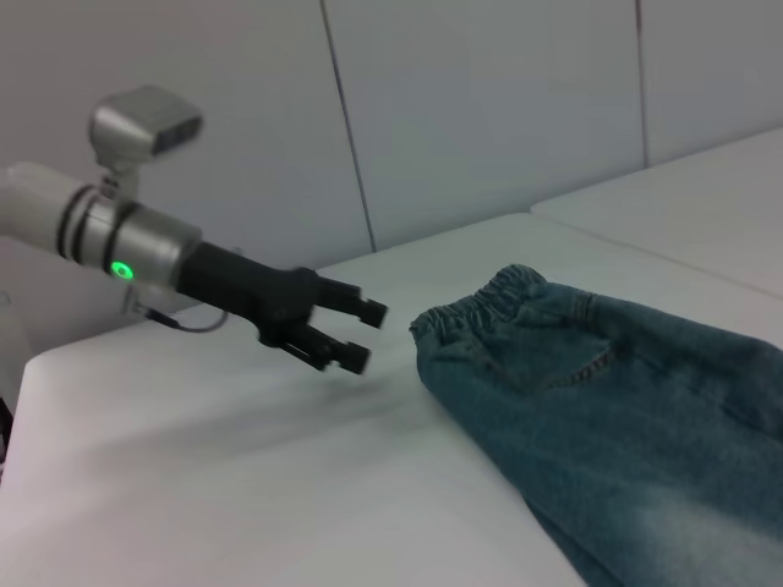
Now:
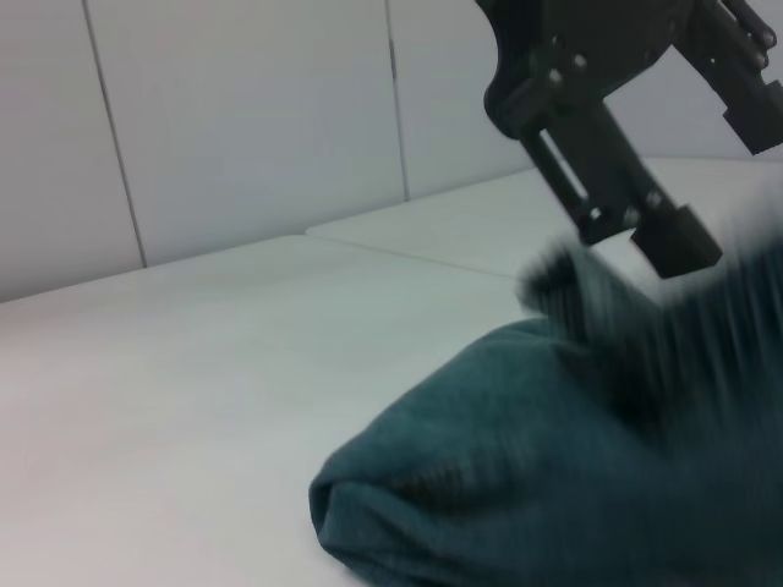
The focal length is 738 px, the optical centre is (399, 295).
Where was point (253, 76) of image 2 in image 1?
[483, 49]
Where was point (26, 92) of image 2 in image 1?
[268, 88]
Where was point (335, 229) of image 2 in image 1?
[563, 205]
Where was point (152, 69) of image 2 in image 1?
[383, 54]
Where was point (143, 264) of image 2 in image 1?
[372, 248]
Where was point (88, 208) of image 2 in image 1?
[324, 194]
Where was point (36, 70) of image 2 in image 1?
[276, 66]
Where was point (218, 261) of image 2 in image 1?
[442, 244]
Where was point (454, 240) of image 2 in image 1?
[698, 230]
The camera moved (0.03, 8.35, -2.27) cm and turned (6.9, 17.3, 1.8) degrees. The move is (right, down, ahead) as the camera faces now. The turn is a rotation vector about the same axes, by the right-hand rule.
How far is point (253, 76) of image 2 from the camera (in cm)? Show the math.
Match in image 1: (483, 49)
Lens distortion: small
Corrected for the turn = (483, 49) rotated by (-6.9, -17.3, -1.8) degrees = (252, 144)
Disparity in y = 144 − 76 = 68 px
Pixels from centre = 144 − 295 = -151 px
Depth = (focal length × move down − pixels from centre × move ahead) ÷ disparity = (738 × 8.35 − (-151) × (-2.27)) ÷ 68 = (6162.3 − 342.77) ÷ 68 = 5819.53 ÷ 68 = 85.6 cm
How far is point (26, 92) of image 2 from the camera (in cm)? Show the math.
Match in image 1: (268, 88)
Lens distortion: small
Corrected for the turn = (268, 88) rotated by (-6.9, -17.3, -1.8) degrees = (18, 173)
Disparity in y = 173 − 92 = 81 px
Pixels from centre = 173 − 295 = -122 px
Depth = (focal length × move down − pixels from centre × move ahead) ÷ disparity = (738 × 8.35 − (-122) × (-2.27)) ÷ 81 = (6162.3 − 276.94) ÷ 81 = 5885.36 ÷ 81 = 72.7 cm
